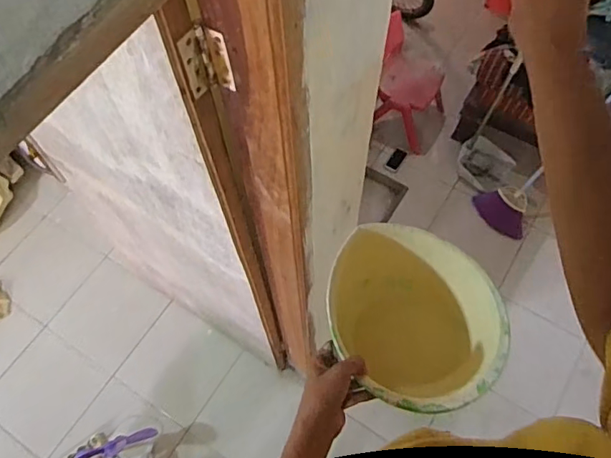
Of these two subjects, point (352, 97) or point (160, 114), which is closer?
point (160, 114)

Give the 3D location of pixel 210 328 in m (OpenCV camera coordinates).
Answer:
(-0.384, 0.403, 2.141)

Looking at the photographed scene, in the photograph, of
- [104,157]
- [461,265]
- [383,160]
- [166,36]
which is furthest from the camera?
[383,160]

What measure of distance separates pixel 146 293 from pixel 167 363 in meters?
0.29

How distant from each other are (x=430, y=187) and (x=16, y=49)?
237.3 cm

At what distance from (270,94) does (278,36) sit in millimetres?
90

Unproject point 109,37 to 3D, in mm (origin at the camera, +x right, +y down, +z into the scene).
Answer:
(-130, -127, 350)

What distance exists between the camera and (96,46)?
344 millimetres

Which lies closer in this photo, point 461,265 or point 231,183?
point 461,265

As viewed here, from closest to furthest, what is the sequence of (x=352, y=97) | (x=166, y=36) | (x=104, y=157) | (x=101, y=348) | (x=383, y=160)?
(x=166, y=36) < (x=352, y=97) < (x=104, y=157) < (x=101, y=348) < (x=383, y=160)

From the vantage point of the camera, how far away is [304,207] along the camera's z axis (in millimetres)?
915

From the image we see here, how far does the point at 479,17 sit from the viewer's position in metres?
2.49

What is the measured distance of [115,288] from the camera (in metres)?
2.14

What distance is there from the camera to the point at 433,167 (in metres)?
2.55

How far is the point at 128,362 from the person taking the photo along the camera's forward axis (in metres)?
2.10

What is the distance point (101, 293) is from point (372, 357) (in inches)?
64.75

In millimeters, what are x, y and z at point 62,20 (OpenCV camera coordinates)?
(-140, -120, 304)

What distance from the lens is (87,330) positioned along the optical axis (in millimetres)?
2108

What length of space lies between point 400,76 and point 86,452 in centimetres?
203.8

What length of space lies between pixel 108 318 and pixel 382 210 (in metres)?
1.29

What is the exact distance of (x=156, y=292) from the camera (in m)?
2.13

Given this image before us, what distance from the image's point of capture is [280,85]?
61.3 centimetres

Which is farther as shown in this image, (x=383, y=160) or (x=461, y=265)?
(x=383, y=160)
